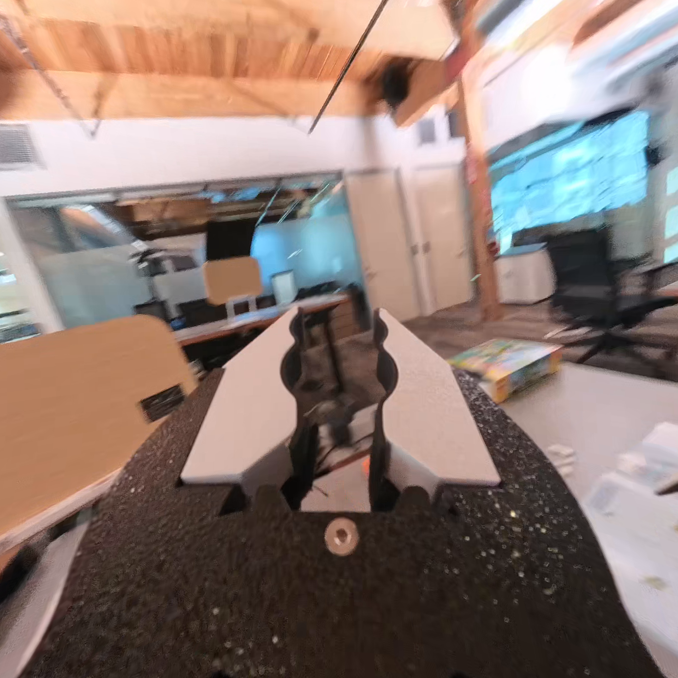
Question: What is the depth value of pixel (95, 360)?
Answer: 16.7 in.

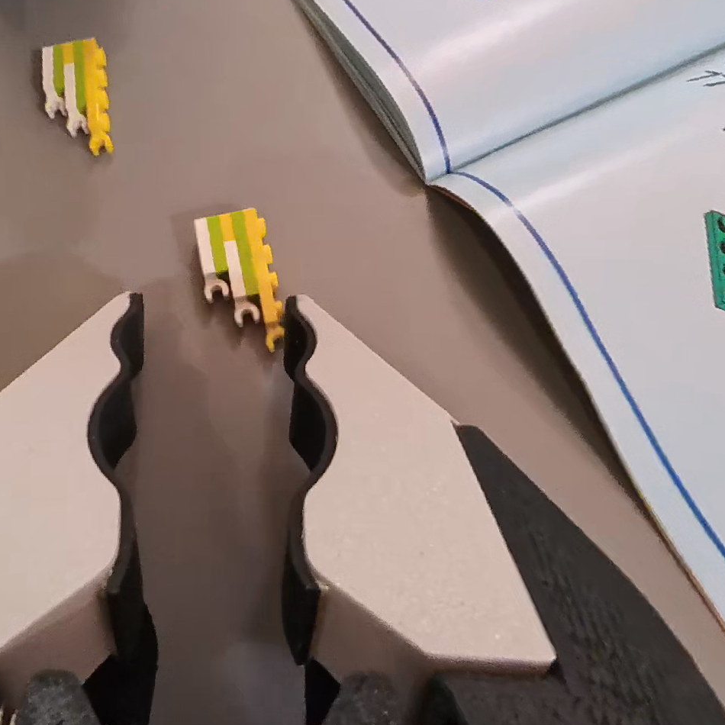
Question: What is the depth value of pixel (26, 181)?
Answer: 6.3 in.

